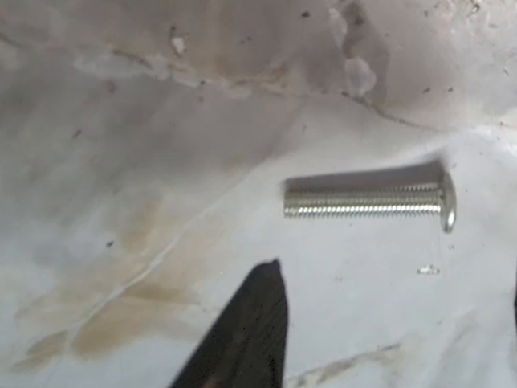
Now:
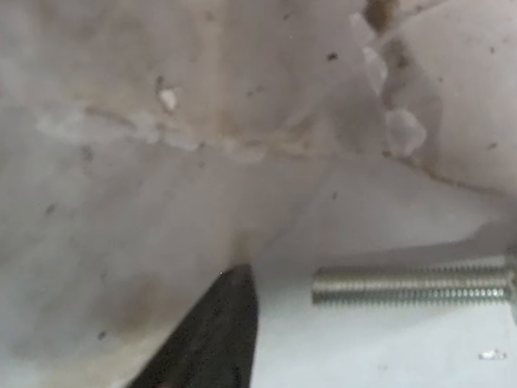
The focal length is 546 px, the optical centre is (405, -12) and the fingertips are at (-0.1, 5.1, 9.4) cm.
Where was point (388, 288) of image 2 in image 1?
[345, 211]
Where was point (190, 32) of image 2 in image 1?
out of view
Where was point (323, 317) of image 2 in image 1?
[291, 233]
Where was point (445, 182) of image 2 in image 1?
[390, 119]
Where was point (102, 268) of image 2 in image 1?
[114, 186]
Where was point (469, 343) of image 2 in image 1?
[409, 259]
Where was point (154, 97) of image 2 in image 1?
[167, 43]
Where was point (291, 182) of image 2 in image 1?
[270, 115]
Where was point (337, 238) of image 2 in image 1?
[305, 162]
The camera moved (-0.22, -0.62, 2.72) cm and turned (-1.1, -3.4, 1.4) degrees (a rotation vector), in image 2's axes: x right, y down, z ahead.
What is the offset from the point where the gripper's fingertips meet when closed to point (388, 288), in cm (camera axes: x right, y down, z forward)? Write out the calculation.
Same point in image 1: (345, 211)
Lens distortion: small
With the camera's turn undone = (345, 211) rotated by (1.1, 3.4, -1.4) degrees = (383, 199)
Shift in y = 199 - 288 = -89 px
Pixels from centre = 199 - (-12) = 211 px
Depth = (focal length * move down - pixels from centre * move ahead) / shift = (546 * (-0.62) - 211 * 2.72) / (-89) = (-338.52 - 573.92) / (-89) = -912.44 / (-89) = 10.3 cm
Right of the camera ~ -0.3 cm
Down from the camera ~ 5.3 cm
From the fingertips = (right, down, depth) - fingertips = (-0.3, 5.3, 10.3) - (-0.1, 5.1, 9.4) = (-0.2, 0.2, 0.9) cm
Between the fingers? maybe
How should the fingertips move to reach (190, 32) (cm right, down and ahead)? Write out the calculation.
Same point in image 1: out of view, so can't triangulate
Estimated depth ~ 7.7 cm
Right of the camera = (x - centre x) * depth / focal length = (190 - 405) * 7.7 / 546 = -3.0 cm
Down from the camera = (y - centre y) * depth / focal length = (32 - (-12)) * 7.7 / 546 = 0.6 cm
From the fingertips = (right, down, depth) - fingertips = (-3.0, 0.6, 7.7) - (-0.1, 5.1, 9.4) = (-2.9, -4.5, -1.7) cm
Between the fingers? no
